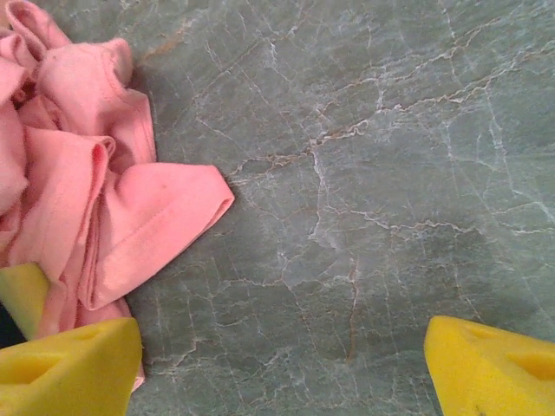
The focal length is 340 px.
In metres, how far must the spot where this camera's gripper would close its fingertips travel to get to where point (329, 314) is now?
0.054

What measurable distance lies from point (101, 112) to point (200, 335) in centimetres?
12.7

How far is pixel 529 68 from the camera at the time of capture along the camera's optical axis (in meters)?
0.122

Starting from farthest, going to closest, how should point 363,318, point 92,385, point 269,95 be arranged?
1. point 269,95
2. point 363,318
3. point 92,385

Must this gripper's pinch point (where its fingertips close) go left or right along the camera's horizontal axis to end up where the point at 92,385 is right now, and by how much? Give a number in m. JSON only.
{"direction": "left", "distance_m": 0.041}

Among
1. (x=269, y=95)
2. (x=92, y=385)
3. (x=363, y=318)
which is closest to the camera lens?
(x=92, y=385)

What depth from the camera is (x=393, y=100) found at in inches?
5.56

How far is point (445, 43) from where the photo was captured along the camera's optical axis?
135 millimetres

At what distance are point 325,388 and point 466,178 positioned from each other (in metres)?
0.101

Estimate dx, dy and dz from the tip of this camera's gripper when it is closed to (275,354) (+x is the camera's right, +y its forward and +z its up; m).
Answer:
(-0.003, 0.057, -0.031)

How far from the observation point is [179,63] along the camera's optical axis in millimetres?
195

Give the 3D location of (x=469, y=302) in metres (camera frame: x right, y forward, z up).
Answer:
(0.068, 0.121, -0.035)

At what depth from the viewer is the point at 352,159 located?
0.146 metres

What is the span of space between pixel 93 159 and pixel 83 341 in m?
0.113

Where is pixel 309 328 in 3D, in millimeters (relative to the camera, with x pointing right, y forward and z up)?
(12, 145, -53)

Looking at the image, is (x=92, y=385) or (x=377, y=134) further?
(x=377, y=134)

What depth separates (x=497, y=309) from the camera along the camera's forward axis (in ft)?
0.386

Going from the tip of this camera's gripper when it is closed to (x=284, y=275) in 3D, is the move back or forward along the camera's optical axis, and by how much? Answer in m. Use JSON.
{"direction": "forward", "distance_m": 0.059}

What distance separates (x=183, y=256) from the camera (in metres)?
0.178

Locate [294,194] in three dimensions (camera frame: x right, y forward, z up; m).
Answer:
(0.006, 0.155, 0.005)

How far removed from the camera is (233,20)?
0.182 m

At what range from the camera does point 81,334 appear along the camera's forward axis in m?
0.080

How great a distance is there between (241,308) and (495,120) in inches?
5.19

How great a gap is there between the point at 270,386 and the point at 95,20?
0.258 m

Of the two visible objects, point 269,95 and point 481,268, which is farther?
point 269,95

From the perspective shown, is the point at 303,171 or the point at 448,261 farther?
the point at 303,171
